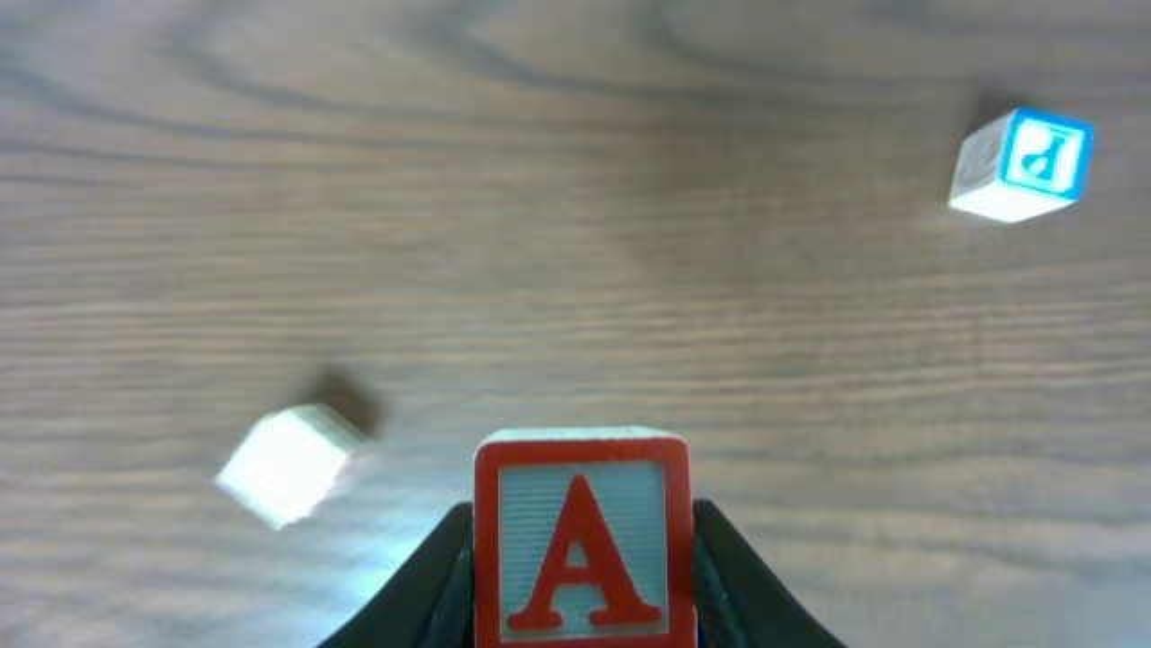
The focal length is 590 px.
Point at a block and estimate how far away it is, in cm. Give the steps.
Location: (585, 533)
Edges: (475, 538), (693, 538)
Apparent size = 693 − 475 = 218 px
True size ≈ 2.9 cm
Distance from the camera = focal length × true size / apparent size = 590 × 2.9 / 218 = 7.8 cm
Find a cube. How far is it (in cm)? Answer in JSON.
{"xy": [277, 477], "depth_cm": 21.2}
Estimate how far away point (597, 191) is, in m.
0.246
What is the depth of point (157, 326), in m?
0.246
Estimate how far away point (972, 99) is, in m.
0.244
